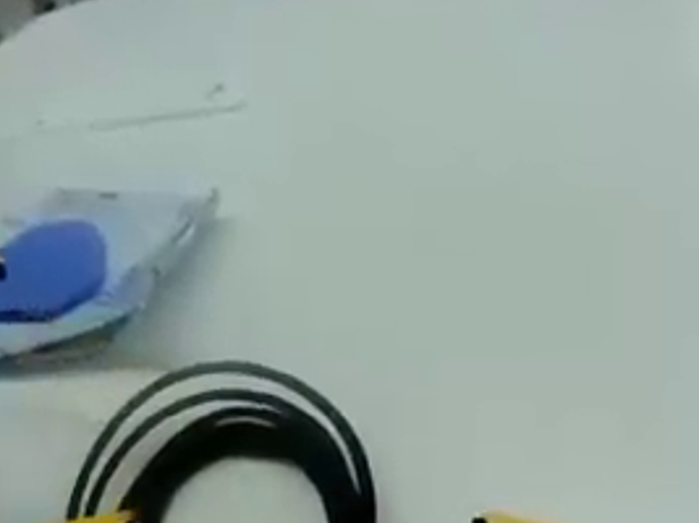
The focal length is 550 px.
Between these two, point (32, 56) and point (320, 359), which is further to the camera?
point (32, 56)

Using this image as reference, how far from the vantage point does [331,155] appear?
1.069 feet

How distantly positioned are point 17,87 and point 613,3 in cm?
71.7

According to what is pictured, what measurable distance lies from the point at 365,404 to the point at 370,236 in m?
0.093

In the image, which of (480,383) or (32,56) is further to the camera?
(32,56)

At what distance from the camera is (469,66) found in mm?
383

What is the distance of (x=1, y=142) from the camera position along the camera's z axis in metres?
0.478

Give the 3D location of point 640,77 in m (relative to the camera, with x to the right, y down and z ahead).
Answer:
(0.209, -0.130, 0.340)

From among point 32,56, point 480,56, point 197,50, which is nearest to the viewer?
point 480,56

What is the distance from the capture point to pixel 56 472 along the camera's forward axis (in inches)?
7.71

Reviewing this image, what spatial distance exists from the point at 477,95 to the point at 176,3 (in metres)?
0.553

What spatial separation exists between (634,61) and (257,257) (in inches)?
12.33

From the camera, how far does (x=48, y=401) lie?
0.225 m

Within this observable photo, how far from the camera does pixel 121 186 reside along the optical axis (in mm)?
351

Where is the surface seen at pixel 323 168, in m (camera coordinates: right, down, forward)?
(-0.015, -0.054, 0.319)

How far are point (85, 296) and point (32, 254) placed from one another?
0.068 meters

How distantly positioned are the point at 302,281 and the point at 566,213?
13.2cm

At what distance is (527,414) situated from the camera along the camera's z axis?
185mm

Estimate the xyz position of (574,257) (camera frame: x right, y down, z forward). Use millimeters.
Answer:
(101, -2, 234)

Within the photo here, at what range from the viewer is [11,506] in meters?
0.185

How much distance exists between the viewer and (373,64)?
1.358 ft

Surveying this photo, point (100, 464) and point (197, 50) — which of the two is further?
point (197, 50)

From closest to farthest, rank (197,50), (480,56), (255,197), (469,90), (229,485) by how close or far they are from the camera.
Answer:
1. (229,485)
2. (255,197)
3. (469,90)
4. (480,56)
5. (197,50)
